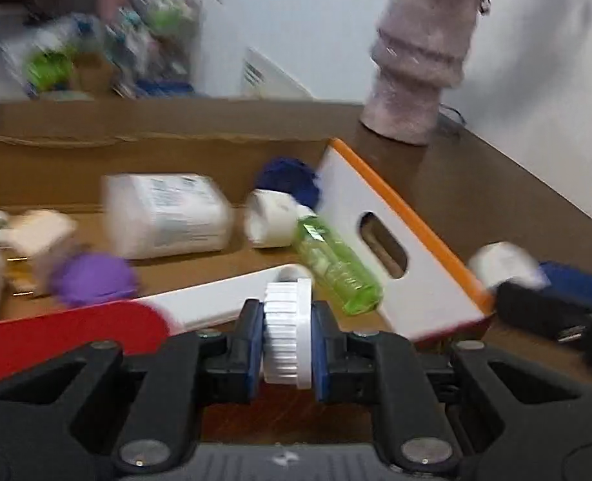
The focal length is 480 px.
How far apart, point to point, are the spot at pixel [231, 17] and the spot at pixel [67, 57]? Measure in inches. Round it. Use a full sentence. The real-world distance between the spot at pixel [231, 17] and the spot at pixel [67, 57] is approximately 42 in.
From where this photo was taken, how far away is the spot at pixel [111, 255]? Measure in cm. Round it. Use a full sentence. The depth of the spot at pixel [111, 255] is 33 cm.
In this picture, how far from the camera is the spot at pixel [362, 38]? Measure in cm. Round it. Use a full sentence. In camera coordinates, the spot at pixel [362, 38] has a depth of 105 cm.
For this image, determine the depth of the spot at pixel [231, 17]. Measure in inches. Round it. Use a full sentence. The range from the camera to the spot at pixel [231, 17] is 64 in.
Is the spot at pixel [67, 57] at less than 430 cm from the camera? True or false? true
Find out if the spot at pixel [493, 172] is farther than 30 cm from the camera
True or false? true
